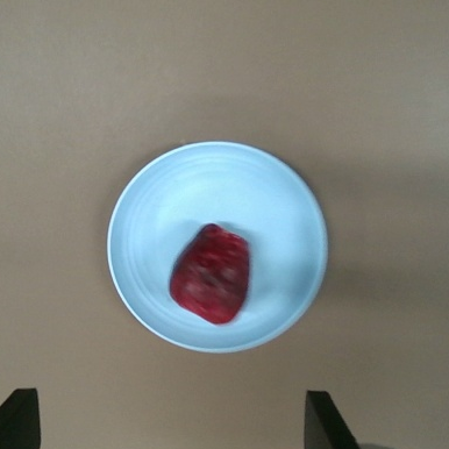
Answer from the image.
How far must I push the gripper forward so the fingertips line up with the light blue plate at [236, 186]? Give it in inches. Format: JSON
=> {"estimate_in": 10.1}
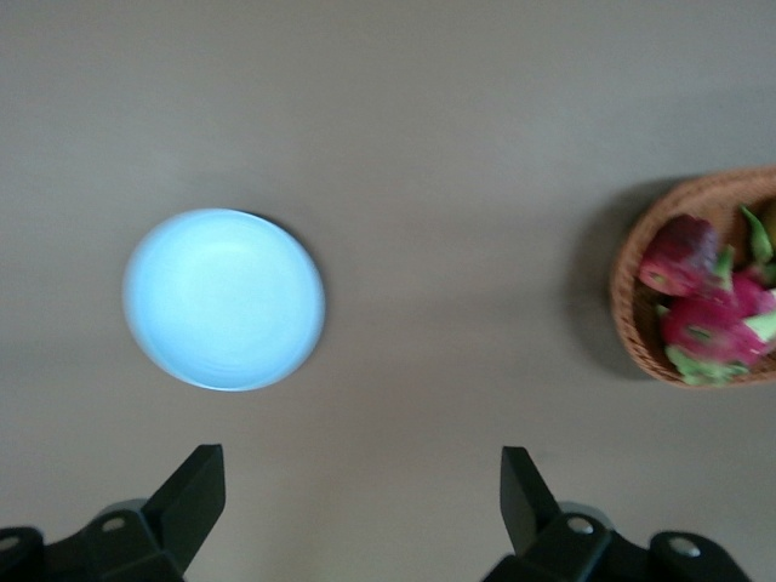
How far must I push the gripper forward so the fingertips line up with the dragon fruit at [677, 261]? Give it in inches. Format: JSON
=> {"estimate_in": 12.1}
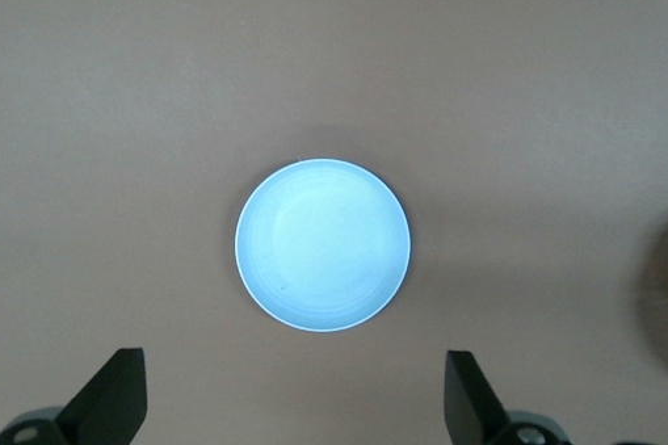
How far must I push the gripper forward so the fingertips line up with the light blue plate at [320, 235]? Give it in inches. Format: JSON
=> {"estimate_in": 16.9}
